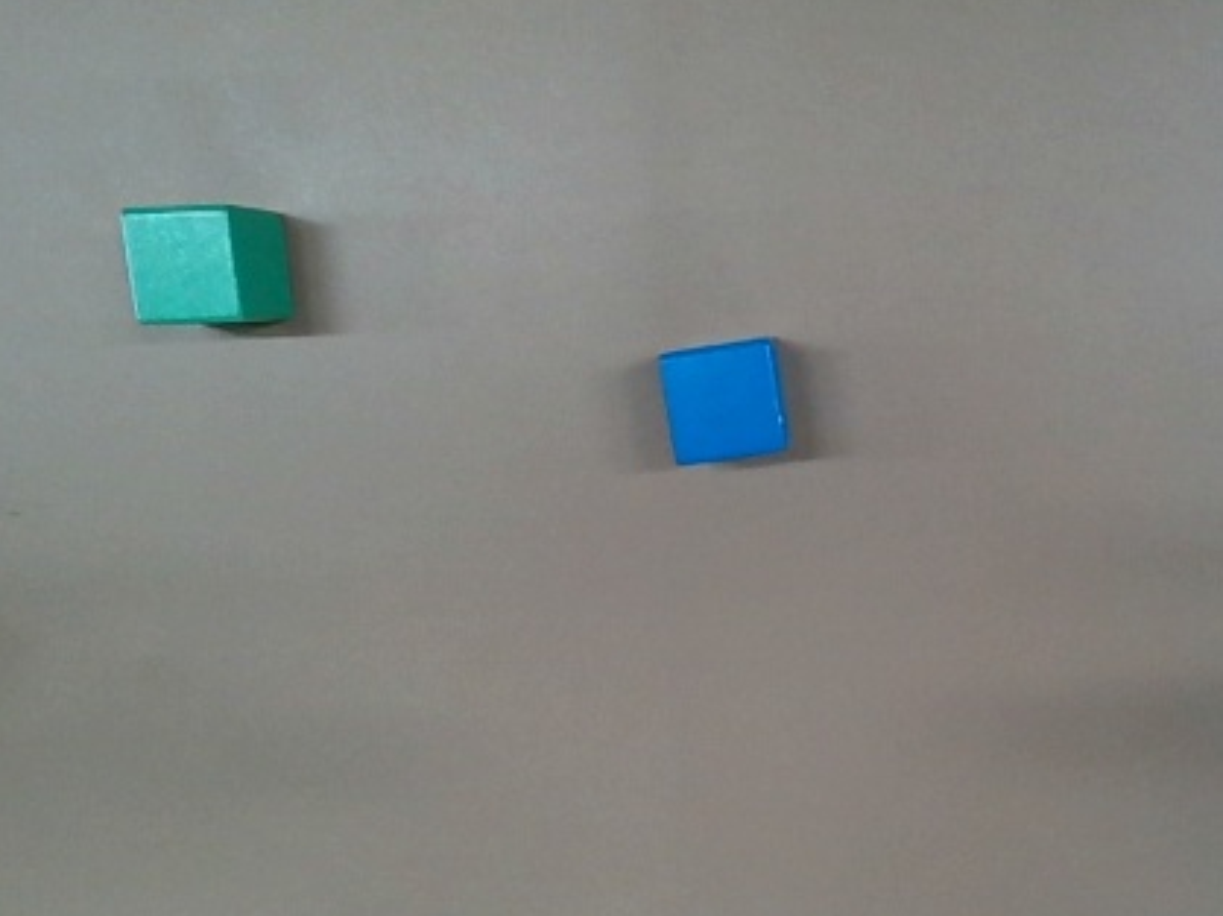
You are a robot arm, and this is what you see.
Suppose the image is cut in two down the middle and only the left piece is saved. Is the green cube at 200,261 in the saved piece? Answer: Yes
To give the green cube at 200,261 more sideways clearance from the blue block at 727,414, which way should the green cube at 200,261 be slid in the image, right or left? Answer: Left
